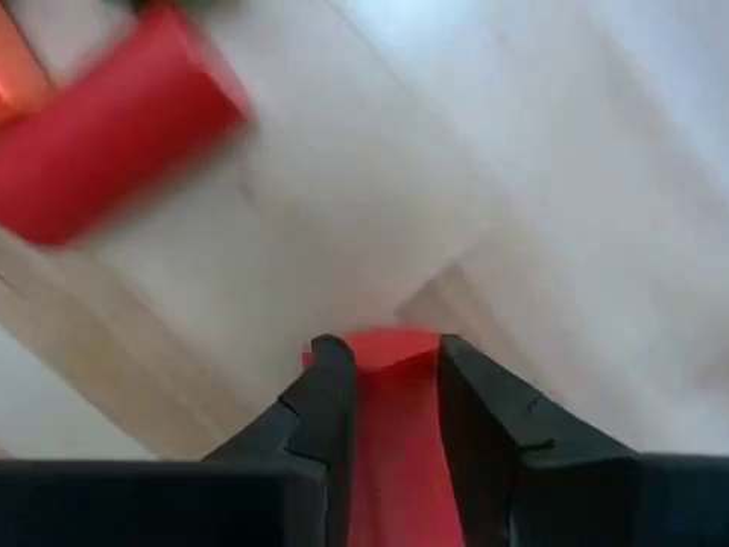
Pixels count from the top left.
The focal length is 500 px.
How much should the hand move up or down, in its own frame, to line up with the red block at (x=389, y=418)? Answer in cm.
Looking through the wrist camera, the vertical separation between the gripper's forward line and the red block at (x=389, y=418) is 1.4 centimetres down.
